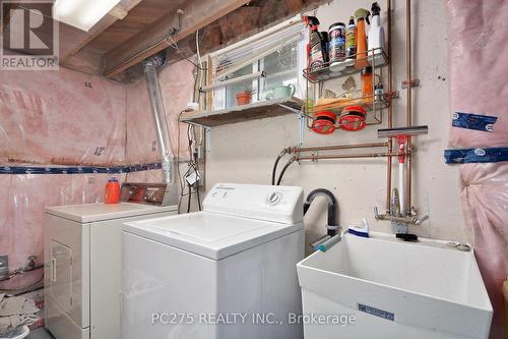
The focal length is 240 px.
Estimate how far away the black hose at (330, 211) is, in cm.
134.9
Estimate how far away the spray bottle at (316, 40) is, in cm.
134.2
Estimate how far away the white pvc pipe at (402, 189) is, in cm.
116.8
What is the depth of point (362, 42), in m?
1.207
